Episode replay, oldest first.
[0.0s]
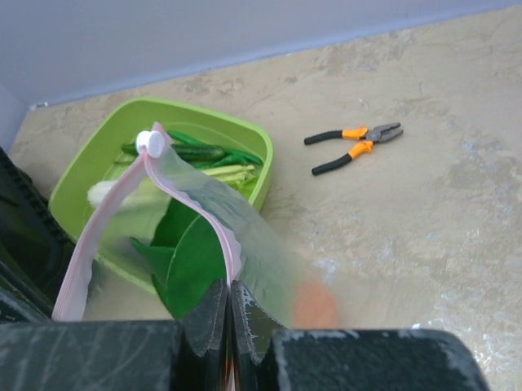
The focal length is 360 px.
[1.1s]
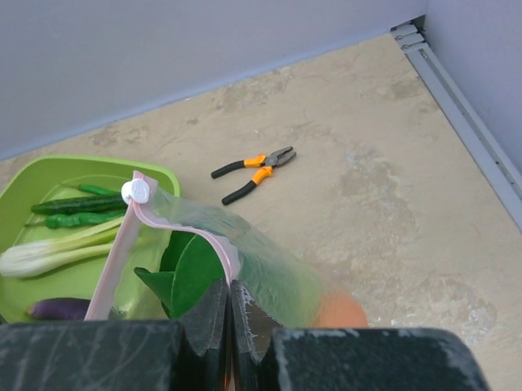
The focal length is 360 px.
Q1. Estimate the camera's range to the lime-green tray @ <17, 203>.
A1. 60.2 cm

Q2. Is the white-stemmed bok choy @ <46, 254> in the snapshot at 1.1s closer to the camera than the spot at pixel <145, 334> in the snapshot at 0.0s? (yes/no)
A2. No

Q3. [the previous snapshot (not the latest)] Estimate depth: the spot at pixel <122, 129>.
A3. 65.3 cm

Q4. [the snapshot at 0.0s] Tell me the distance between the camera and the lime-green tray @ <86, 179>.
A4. 62.2 cm

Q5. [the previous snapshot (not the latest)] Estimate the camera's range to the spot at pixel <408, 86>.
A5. 57.2 cm

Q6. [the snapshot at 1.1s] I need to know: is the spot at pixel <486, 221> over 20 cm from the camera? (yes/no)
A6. Yes

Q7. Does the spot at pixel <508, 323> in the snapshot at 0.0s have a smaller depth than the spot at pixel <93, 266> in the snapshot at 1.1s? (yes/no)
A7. Yes

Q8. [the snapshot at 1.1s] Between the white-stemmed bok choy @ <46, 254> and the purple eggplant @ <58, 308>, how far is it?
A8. 11.0 cm

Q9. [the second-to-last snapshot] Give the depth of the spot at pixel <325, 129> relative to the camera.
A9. 57.9 cm

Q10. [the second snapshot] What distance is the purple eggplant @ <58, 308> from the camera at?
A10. 47.9 cm

